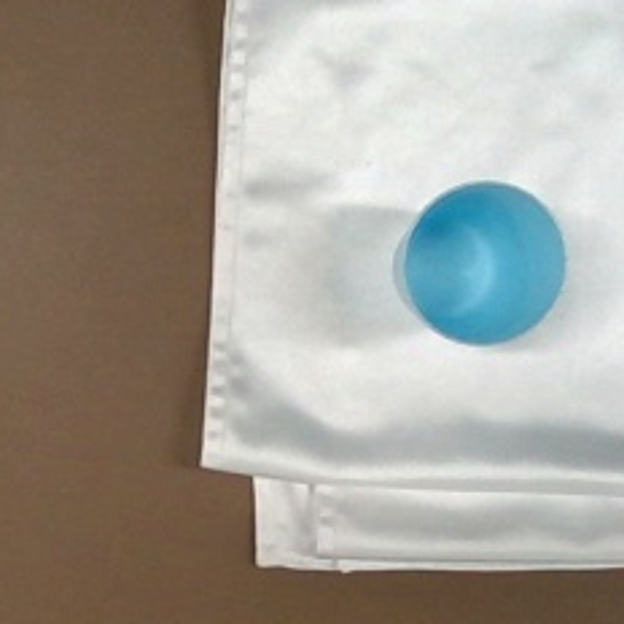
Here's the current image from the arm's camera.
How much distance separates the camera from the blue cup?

Around 47.0 centimetres.

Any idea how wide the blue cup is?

Around 7.1 centimetres.

